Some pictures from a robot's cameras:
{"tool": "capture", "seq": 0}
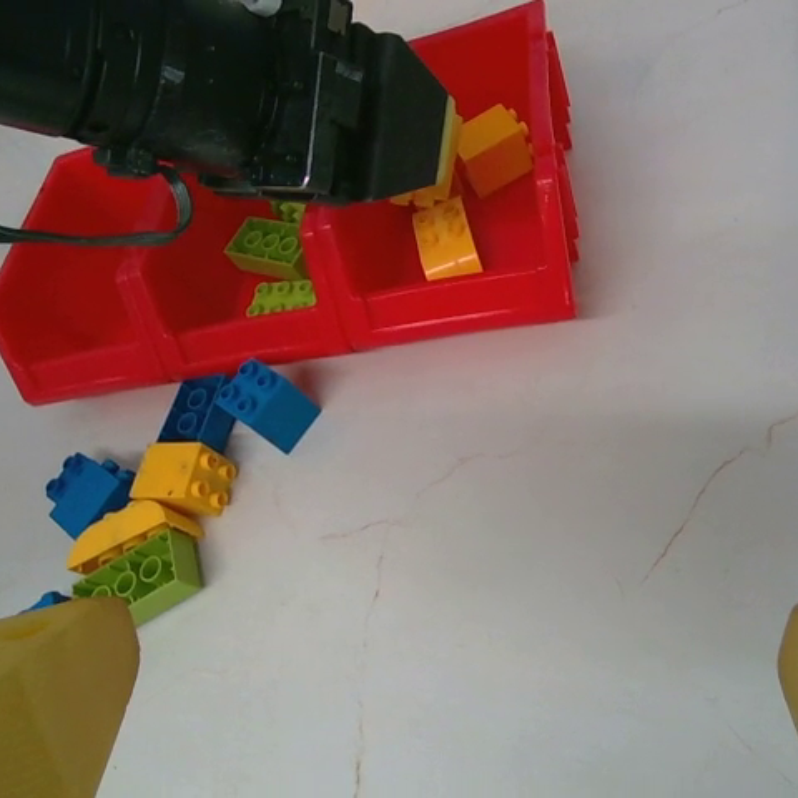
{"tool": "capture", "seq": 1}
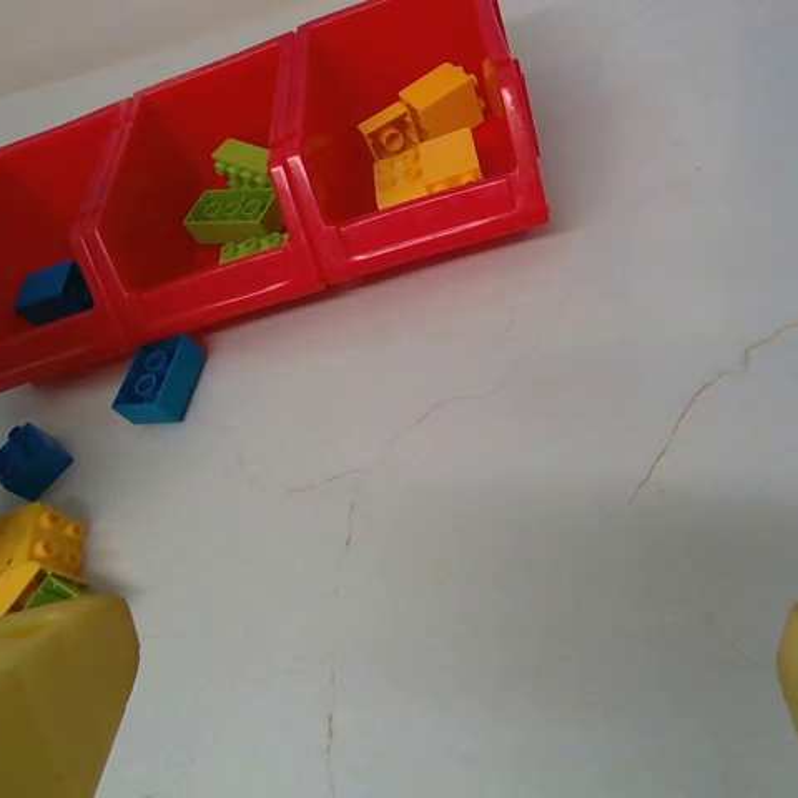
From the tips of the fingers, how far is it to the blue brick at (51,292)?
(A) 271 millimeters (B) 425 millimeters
B

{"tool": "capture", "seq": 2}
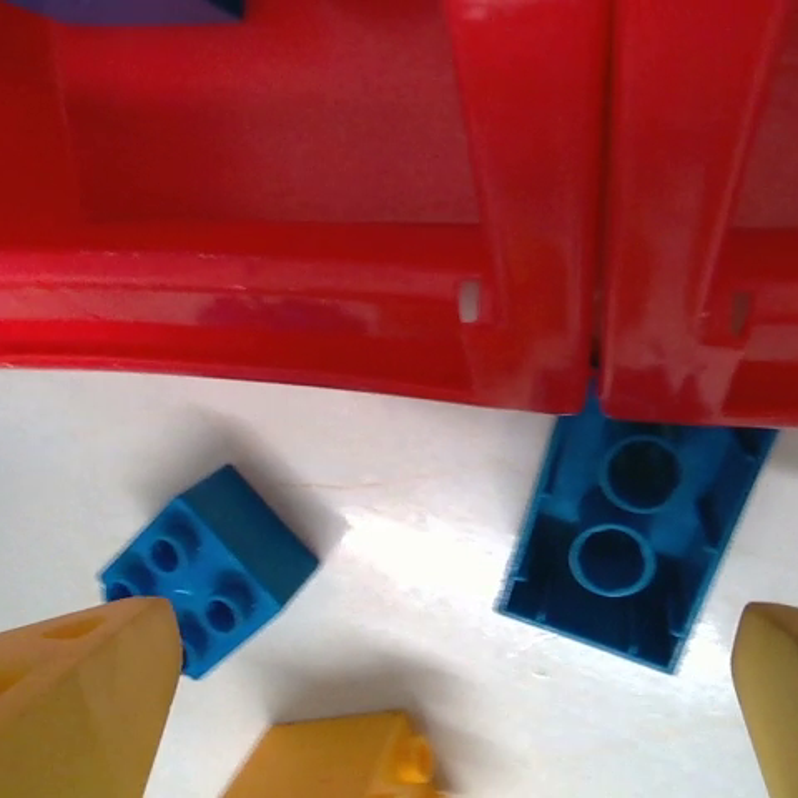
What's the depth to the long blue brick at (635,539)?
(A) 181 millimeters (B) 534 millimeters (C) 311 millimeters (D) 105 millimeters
D

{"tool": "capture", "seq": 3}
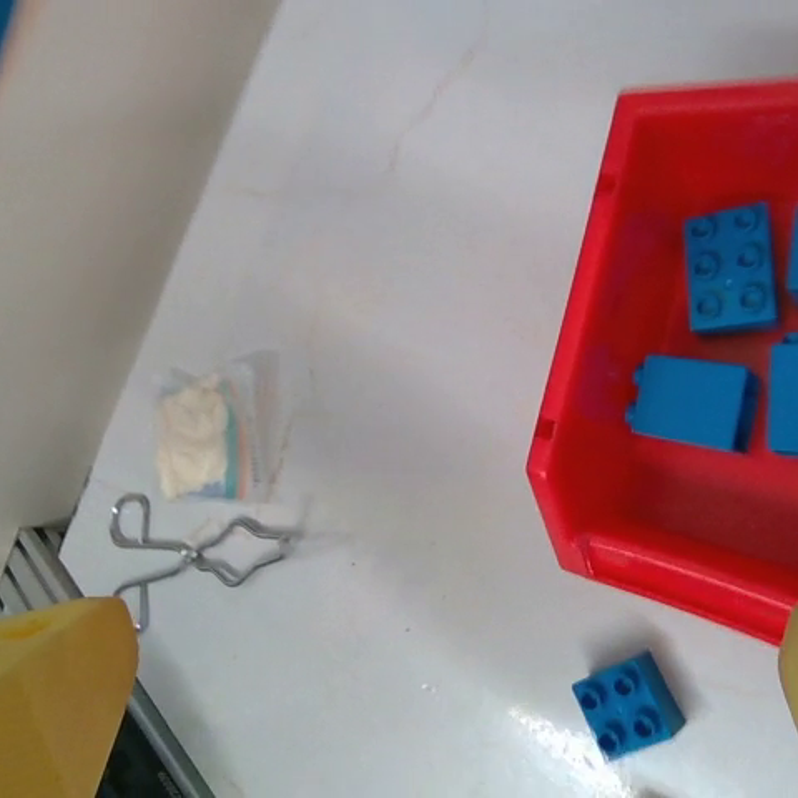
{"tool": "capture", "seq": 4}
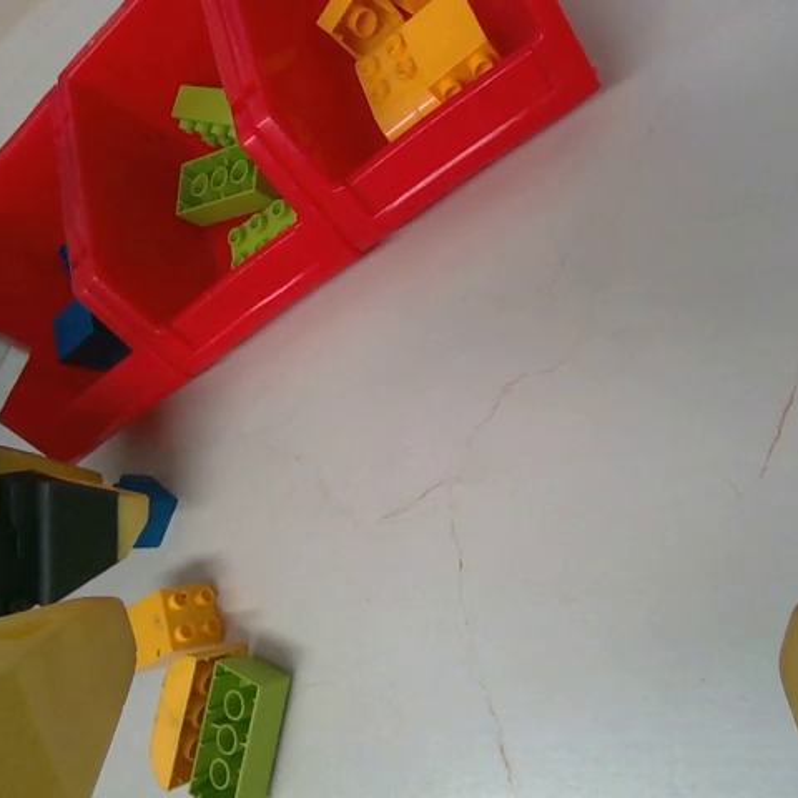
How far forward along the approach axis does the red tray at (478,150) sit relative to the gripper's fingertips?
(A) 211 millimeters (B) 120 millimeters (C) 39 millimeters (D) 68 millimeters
A

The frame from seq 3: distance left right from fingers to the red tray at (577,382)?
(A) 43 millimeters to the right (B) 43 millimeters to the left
A

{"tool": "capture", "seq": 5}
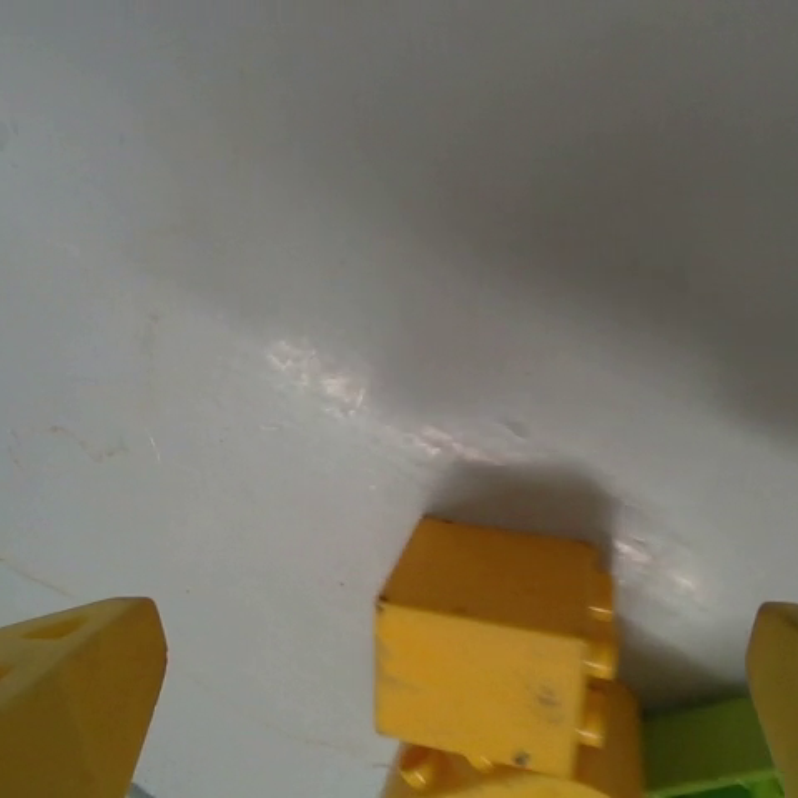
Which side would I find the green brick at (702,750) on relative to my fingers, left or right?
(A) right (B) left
A

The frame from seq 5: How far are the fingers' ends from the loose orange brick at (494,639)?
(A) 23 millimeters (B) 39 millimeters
A

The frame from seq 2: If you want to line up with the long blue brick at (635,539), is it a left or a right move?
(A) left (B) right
B

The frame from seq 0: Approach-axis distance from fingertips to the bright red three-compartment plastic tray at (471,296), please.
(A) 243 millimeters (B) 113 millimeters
A

